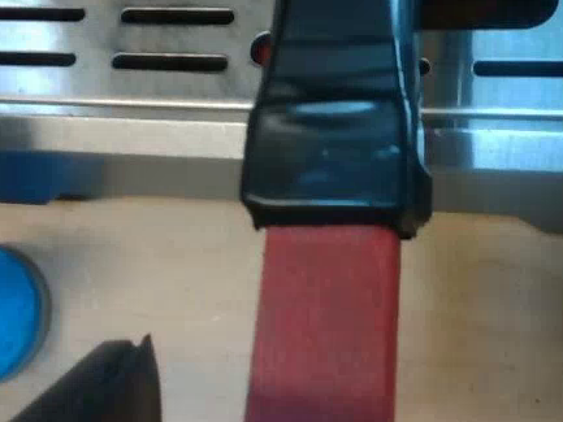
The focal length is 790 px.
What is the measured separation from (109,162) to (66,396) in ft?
0.518

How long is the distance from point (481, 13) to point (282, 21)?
0.125m

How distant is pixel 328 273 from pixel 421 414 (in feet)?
0.514

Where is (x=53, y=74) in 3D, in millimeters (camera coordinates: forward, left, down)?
(253, 70, -42)

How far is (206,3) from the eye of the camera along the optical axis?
0.248 metres

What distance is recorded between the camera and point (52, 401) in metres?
0.099

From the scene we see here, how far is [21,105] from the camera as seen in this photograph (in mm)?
254

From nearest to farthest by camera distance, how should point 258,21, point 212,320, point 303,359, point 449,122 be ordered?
1. point 303,359
2. point 449,122
3. point 258,21
4. point 212,320

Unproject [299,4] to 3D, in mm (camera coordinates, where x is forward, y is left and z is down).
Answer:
(121, -3, -32)

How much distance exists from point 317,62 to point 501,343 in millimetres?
164

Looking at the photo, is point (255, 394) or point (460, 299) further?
point (460, 299)

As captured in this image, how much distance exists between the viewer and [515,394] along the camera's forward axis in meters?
0.247

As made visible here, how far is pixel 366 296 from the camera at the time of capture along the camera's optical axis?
0.360ft

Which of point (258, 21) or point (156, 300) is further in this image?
point (156, 300)

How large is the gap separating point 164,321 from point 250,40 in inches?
4.13

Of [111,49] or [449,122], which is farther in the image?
[111,49]

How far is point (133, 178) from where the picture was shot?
25.9cm

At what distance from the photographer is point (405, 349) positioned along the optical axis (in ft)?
0.853

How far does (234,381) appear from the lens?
0.272m

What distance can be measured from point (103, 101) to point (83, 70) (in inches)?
0.51

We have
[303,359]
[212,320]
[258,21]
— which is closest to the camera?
[303,359]

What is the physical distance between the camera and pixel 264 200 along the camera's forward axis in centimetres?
11.4

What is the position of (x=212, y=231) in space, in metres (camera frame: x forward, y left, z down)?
(0.288, 0.025, 0.007)
